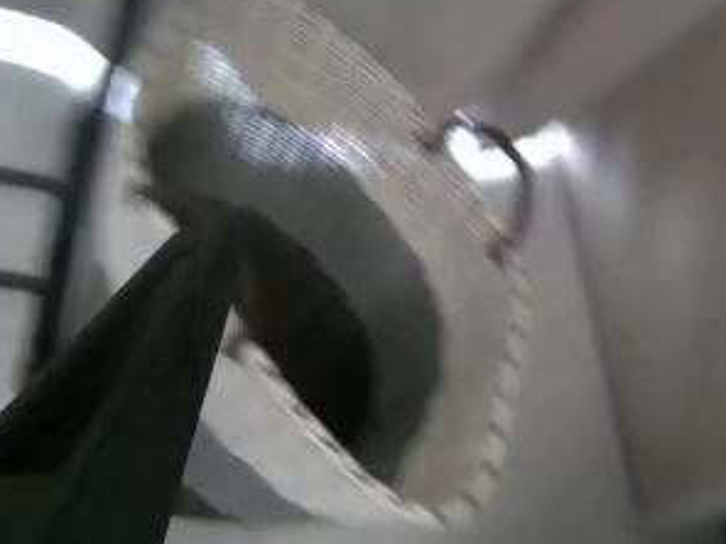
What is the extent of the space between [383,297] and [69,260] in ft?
1.289

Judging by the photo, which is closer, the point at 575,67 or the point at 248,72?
the point at 248,72

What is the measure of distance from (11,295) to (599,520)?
0.900 m

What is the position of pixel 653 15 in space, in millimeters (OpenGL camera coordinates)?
(505, 448, -1313)

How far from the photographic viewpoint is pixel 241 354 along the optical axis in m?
0.587

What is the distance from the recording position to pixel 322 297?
101.0cm

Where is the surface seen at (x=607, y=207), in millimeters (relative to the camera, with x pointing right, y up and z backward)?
(466, 125, -1467)

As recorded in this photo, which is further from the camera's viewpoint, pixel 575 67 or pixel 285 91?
pixel 575 67

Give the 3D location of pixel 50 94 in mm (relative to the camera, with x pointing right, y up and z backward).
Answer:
(-413, 241, -1127)

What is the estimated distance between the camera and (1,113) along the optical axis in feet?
3.569

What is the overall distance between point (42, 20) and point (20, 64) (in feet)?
0.265

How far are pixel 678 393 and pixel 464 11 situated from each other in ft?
2.362

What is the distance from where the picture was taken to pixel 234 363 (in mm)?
600

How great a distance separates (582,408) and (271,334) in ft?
1.909

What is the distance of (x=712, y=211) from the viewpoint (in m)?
1.259

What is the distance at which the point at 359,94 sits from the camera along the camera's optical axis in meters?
0.824

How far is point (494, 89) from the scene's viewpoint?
4.823 feet

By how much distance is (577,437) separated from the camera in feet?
4.195

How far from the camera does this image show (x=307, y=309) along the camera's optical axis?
1.014 m

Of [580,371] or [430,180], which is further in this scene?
[580,371]

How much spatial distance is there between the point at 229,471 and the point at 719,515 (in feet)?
2.650
